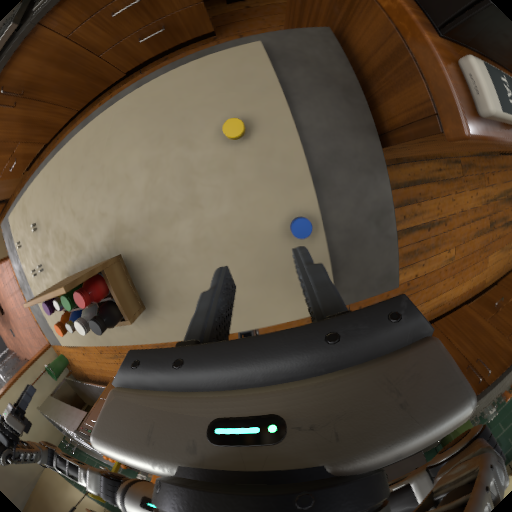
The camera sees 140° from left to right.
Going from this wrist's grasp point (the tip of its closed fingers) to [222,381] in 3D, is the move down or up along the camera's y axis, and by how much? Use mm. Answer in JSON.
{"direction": "down", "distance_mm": 26}

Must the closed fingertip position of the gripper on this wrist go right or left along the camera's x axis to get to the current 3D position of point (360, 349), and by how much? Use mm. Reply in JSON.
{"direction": "right", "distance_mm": 23}

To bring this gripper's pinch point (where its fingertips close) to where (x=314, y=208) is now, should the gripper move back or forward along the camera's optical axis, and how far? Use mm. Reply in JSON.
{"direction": "forward", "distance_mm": 128}

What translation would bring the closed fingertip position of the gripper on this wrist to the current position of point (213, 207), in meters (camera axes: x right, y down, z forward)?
(-0.065, -0.078, 0.134)

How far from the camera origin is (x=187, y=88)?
230 mm

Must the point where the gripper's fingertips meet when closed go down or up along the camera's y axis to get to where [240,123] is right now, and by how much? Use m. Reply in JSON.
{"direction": "up", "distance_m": 0.182}

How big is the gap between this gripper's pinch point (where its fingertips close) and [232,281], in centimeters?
2.4

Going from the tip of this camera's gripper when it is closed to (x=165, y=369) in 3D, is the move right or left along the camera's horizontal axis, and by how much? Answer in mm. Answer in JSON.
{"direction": "left", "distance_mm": 36}

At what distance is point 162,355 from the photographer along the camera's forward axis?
6.6 cm

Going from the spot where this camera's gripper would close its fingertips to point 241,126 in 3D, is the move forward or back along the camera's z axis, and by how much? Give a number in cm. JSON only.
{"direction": "forward", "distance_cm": 8.4}

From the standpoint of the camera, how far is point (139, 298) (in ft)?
1.107

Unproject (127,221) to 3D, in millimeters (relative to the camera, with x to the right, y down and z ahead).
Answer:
(-212, -57, 298)

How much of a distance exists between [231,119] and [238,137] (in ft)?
0.090

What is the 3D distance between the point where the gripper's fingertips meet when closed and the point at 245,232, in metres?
0.151

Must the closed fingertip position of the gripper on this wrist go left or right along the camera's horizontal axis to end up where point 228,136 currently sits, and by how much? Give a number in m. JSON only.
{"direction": "left", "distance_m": 0.041}

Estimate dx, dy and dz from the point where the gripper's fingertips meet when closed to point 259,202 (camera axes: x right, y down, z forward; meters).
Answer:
(0.000, -0.083, 0.129)

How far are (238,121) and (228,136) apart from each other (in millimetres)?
25

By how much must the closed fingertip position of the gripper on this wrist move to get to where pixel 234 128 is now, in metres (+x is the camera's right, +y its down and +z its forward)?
(-0.033, -0.176, 0.085)

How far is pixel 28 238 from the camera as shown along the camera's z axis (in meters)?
0.321

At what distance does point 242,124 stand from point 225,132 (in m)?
0.025
